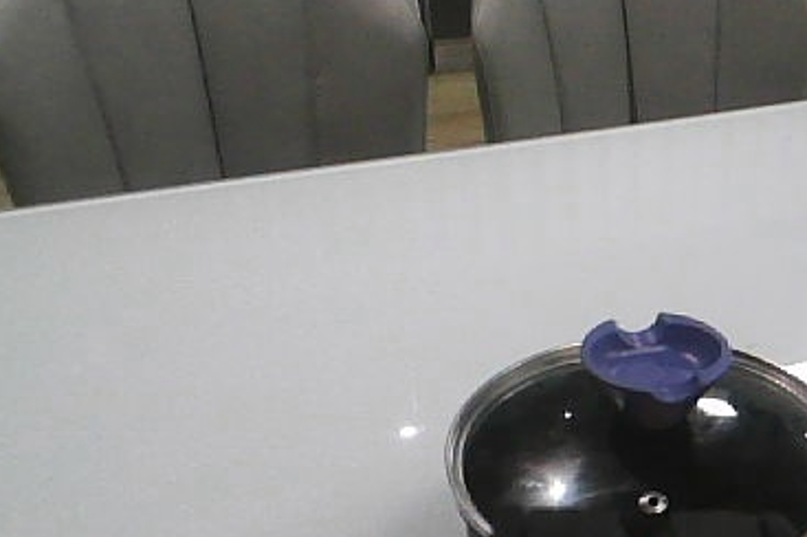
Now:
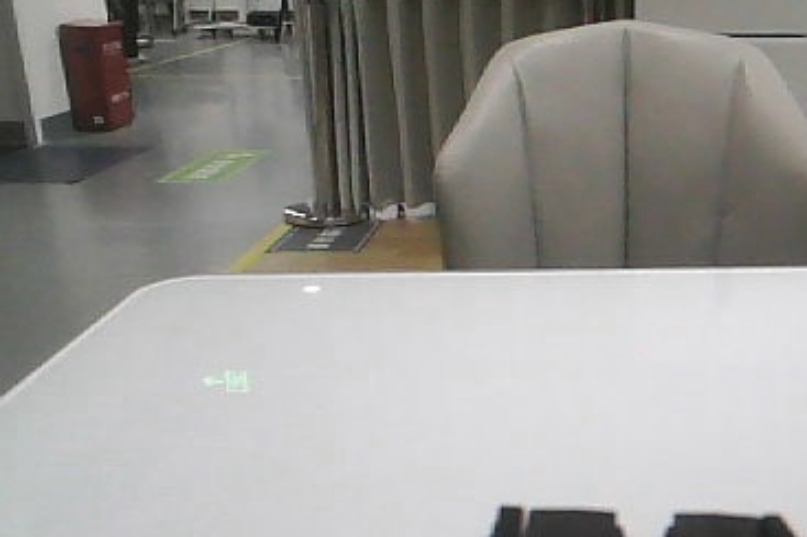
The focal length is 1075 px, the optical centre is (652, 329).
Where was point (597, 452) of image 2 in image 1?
[209, 418]
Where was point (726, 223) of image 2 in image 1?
[319, 85]
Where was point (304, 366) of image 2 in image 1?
out of view
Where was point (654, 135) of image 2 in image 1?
out of view
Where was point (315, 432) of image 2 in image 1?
out of view
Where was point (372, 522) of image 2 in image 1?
out of view
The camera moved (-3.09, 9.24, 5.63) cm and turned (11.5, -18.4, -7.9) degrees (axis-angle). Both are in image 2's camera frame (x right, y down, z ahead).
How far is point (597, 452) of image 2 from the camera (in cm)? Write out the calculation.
In image 1: (209, 418)
Lens distortion: small
Without the rotation = (209, 418) rotated by (-11.5, 18.4, 7.9) degrees = (547, 591)
Parallax in y = 591 − 452 = 139 px
Pixels from centre = 591 − 329 = 262 px
Depth = (focal length × move down − pixels from centre × move ahead) / parallax = (1075 × 9.24 − 262 × 5.63) / 139 = (9933 − 1475.06) / 139 = 8457.94 / 139 = 60.8 cm
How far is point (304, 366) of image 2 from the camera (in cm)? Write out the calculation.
In image 1: out of view, so can't triangulate
Depth by eye ≈ 72.2 cm
